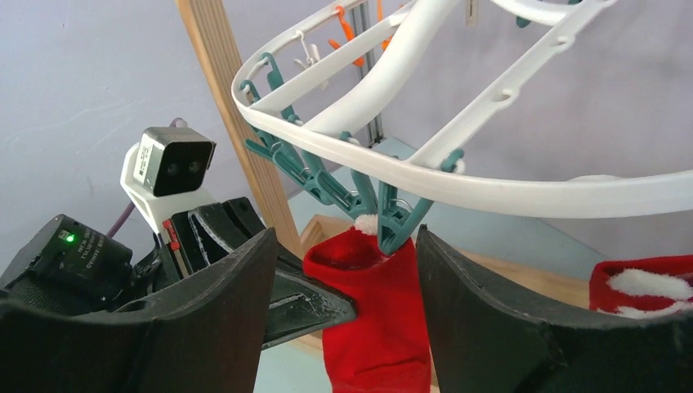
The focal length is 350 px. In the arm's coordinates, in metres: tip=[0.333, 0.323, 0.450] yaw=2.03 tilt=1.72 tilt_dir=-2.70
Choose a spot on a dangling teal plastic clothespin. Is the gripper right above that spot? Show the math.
Dangling teal plastic clothespin: at (398, 220)
Where the gripper would land: (371, 337)
Gap right in the picture ≈ 0.024 m
Gap up in the picture ≈ 0.030 m
Picture right, in the arm's axes = (cos(yaw), sin(yaw)) = (cos(2.03), sin(2.03)) = (-0.443, 0.896)
Picture up, in the arm's axes = (-sin(yaw), cos(yaw)) = (-0.896, -0.443)
Move = gap right × picture right + gap up × picture up = 0.024 × (-0.443, 0.896) + 0.030 × (-0.896, -0.443) = (-0.038, 0.008) m
Goal = tip + move = (0.333, 0.323) + (-0.038, 0.008) = (0.295, 0.331) m
Length of the move = √((-0.038)² + 0.008²) = 0.039 m
Lined up (within 0.02 m)? 0.039 ≥ 0.02, so no
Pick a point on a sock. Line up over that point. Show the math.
Sock: at (376, 354)
Where the gripper would land: (371, 337)
Gap right in the picture ≈ 0.001 m
Gap up in the picture ≈ -0.006 m
Picture right, in the arm's axes = (cos(yaw), sin(yaw)) = (cos(2.03), sin(2.03)) = (-0.443, 0.896)
Picture up, in the arm's axes = (-sin(yaw), cos(yaw)) = (-0.896, -0.443)
Move = gap right × picture right + gap up × picture up = 0.001 × (-0.443, 0.896) + (-0.006) × (-0.896, -0.443) = (0.005, 0.004) m
Goal = tip + move = (0.333, 0.323) + (0.005, 0.004) = (0.338, 0.327) m
Length of the move = √(0.005² + 0.004²) = 0.006 m
Lined up to begin with (within 0.02 m)? 0.006 < 0.02, so yes
